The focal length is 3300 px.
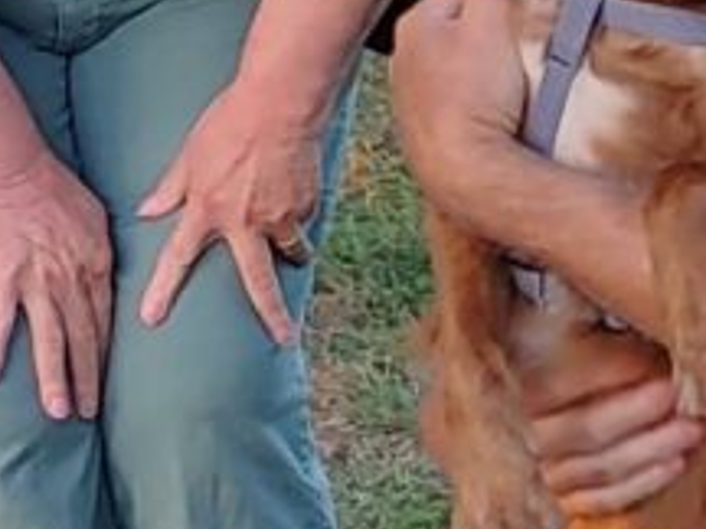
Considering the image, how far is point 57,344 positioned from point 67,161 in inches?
8.7

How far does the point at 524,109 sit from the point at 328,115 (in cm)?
32

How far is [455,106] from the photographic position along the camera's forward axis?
2865 mm

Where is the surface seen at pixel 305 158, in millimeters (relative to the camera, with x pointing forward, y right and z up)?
(3130, -45, 100)

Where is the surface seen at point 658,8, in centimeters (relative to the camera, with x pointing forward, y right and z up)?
(282, 26, 22)

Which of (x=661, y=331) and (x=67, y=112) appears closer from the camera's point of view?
(x=661, y=331)

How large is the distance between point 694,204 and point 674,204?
16mm

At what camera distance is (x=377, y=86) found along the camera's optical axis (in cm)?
621

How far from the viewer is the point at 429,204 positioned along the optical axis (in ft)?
9.69

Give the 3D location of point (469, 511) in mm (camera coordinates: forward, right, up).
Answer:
(2879, 101, -215)

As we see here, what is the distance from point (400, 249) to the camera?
528 cm

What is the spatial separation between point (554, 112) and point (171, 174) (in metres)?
0.41

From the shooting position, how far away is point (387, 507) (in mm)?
4468

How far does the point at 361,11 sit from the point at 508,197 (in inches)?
14.3

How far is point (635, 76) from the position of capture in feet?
9.29

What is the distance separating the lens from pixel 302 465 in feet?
10.4

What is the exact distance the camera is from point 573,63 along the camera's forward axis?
2.84m

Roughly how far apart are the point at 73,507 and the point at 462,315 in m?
0.42

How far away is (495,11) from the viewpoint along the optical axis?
2.89 m
